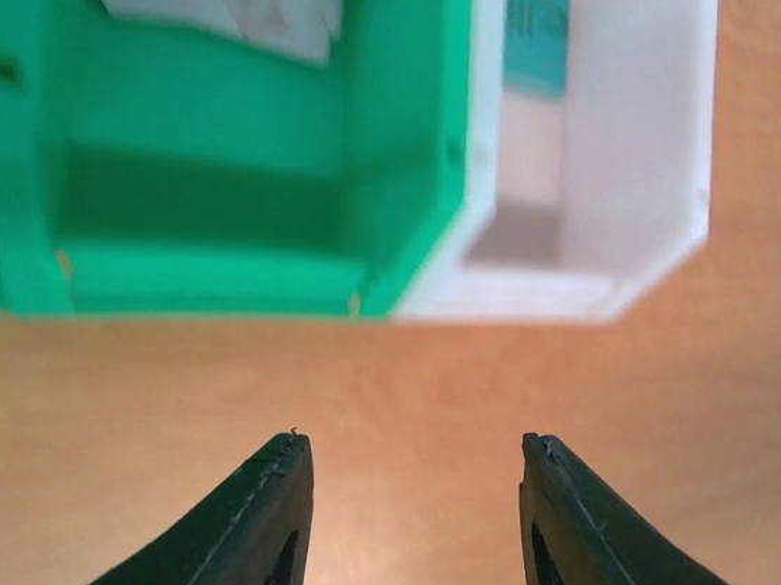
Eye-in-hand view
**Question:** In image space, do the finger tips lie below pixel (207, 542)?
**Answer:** no

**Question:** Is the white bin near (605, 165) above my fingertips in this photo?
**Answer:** yes

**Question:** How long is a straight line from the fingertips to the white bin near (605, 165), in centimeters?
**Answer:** 21.0 cm

